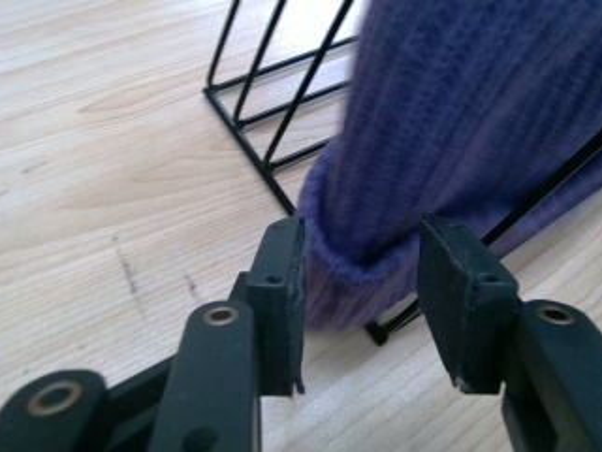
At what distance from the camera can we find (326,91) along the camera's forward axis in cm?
22.7

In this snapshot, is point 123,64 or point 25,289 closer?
point 25,289

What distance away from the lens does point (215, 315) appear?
72 mm

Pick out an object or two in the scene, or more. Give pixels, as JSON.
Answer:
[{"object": "hat", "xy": [508, 113]}]

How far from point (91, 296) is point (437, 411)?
14.1 centimetres

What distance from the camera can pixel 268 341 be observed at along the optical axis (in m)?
0.08

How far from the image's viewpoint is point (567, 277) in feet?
0.59

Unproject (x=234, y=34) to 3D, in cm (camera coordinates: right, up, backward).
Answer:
(-4.0, 11.7, -25.0)

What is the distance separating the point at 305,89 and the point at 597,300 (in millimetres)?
160

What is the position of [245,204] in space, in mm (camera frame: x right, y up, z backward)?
(-25, 10, -190)

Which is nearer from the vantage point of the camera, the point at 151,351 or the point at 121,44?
the point at 151,351

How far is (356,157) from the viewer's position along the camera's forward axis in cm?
10.8

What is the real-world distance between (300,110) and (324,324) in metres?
0.13

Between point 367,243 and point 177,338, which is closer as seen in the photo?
point 367,243

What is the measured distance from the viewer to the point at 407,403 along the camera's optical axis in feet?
0.49

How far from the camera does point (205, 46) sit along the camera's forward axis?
9.62 inches

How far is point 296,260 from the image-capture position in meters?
0.09
